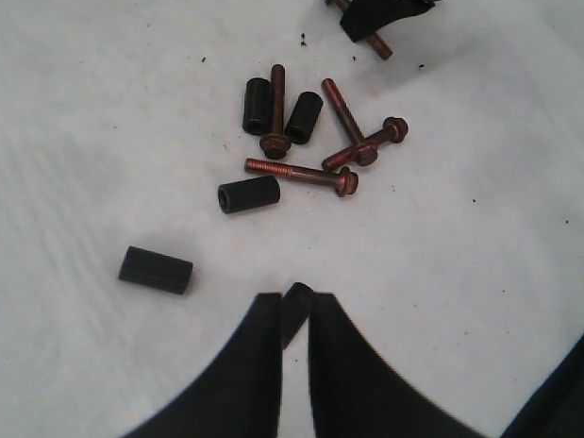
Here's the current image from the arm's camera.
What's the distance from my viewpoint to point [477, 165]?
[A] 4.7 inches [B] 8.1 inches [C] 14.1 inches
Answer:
C
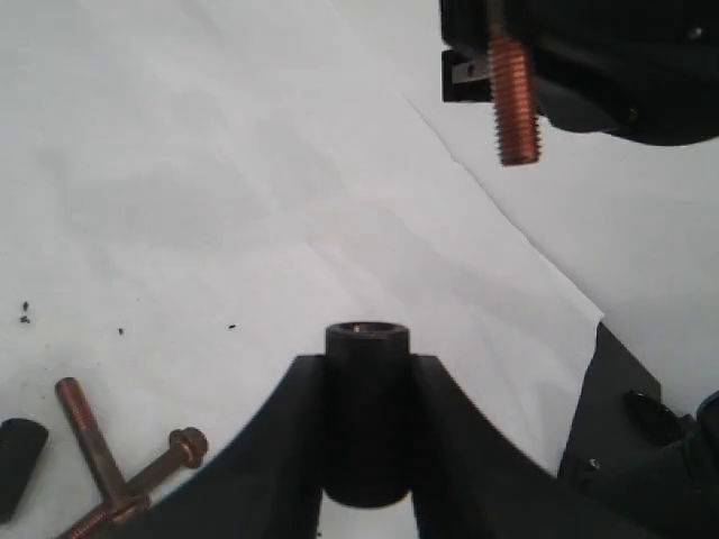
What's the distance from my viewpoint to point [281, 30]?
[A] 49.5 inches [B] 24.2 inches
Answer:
B
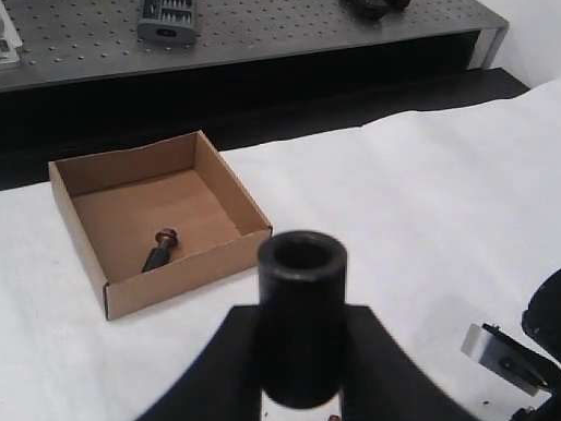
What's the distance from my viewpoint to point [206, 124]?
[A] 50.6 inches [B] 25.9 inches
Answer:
B
